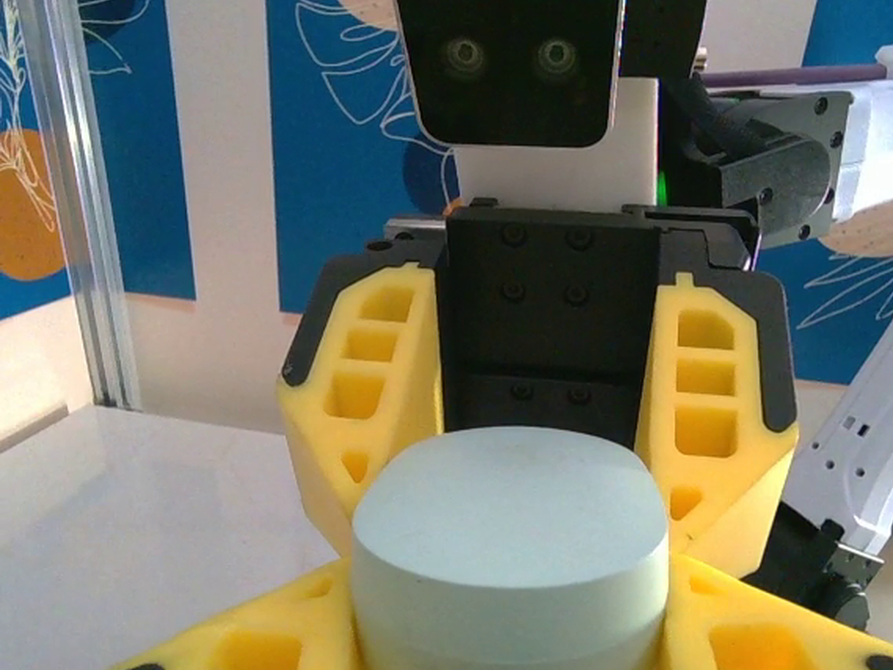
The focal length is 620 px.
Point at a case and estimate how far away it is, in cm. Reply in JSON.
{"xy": [510, 540], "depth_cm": 7.0}
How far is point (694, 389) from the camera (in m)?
0.117
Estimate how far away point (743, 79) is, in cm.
28.7
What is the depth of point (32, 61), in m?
0.653
